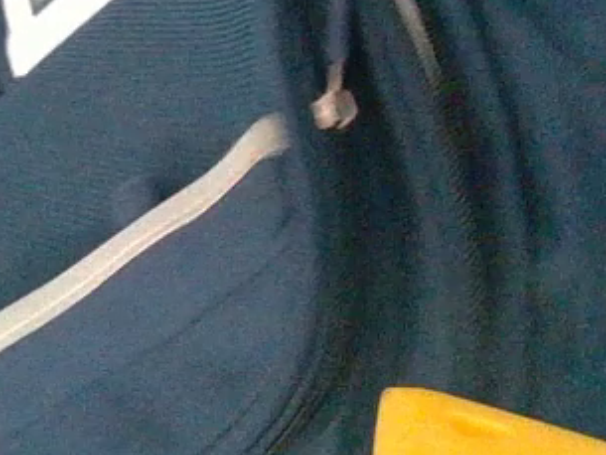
In this image, is the spot at (227, 358) over 200 mm away from the camera?
[a] No
[b] Yes
Answer: a
Need the closer of the spot at (2, 36) and the spot at (555, 446) to the camera.
[a] the spot at (555, 446)
[b] the spot at (2, 36)
Answer: a
From where the camera stands, is the spot at (571, 289) or the spot at (509, 430) closer?
[a] the spot at (571, 289)
[b] the spot at (509, 430)
Answer: b
Please verify whether the lens is less than 120 mm from the spot at (191, 388).
[a] No
[b] Yes
Answer: a
Give me the range from the camera to the spot at (509, 432).
[a] 128 mm
[b] 85 mm
Answer: b
Straight-line distance, the spot at (571, 289) to the spot at (2, 36)?
[a] 213 mm
[b] 55 mm
[c] 419 mm
[d] 108 mm
Answer: a
